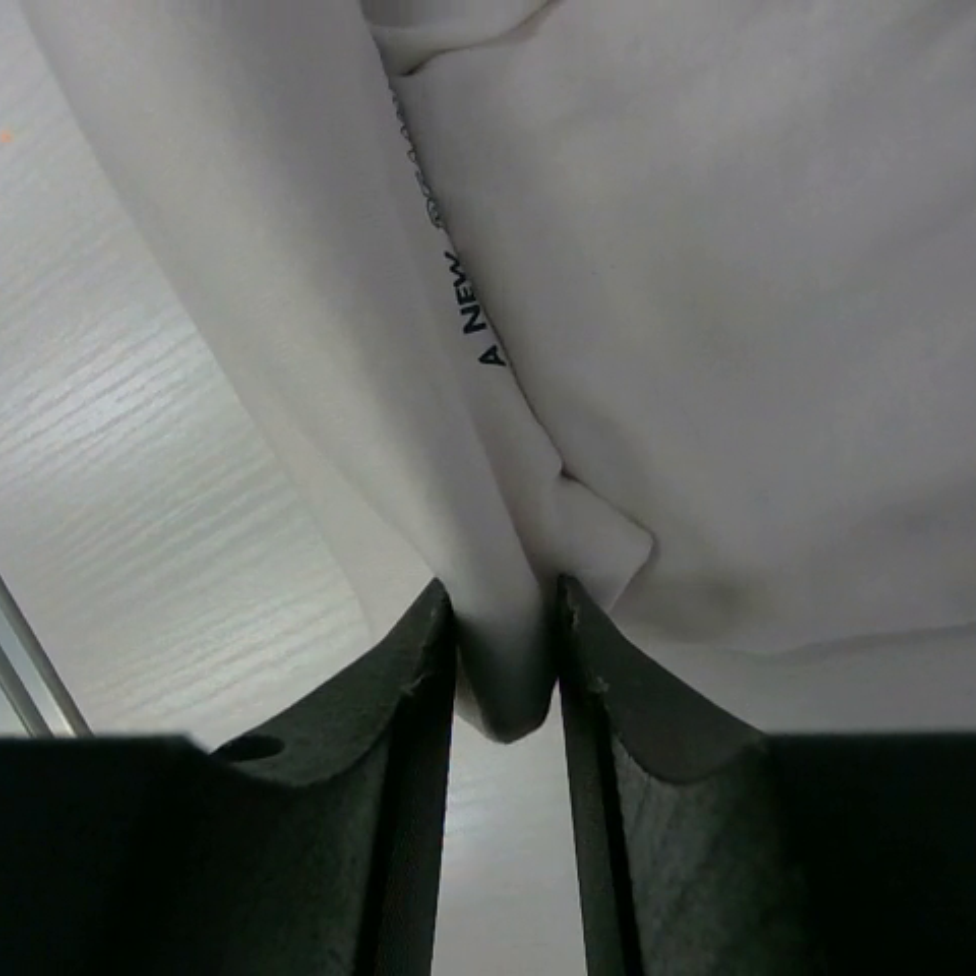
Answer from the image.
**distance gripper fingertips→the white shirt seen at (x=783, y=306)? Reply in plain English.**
2.9 inches in a straight line.

